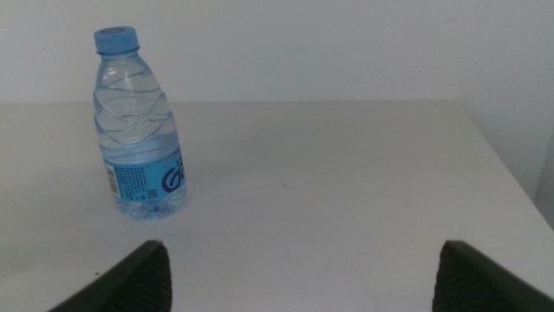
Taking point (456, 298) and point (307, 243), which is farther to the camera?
point (307, 243)

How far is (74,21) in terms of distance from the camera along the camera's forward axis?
0.613 metres

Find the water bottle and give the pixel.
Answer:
(140, 124)

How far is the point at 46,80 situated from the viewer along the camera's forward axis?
2.167ft

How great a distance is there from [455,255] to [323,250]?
26.3 centimetres

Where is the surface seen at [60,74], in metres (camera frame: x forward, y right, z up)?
(0.654, -0.313, 0.118)

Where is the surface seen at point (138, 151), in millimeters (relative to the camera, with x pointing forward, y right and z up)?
(371, -114, 4)

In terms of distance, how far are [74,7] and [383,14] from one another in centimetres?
41.0

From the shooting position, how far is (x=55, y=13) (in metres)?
0.610

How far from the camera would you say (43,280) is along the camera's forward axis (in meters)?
0.345

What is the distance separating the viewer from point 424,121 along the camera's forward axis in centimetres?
57.7

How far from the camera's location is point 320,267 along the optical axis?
34.6 cm

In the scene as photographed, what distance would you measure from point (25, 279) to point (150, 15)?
38.1 centimetres

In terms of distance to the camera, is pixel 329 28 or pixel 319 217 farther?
pixel 329 28

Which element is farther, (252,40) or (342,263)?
(252,40)

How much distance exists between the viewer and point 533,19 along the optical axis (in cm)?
57.4

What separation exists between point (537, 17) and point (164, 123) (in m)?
0.493

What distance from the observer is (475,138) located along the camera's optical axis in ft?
1.739
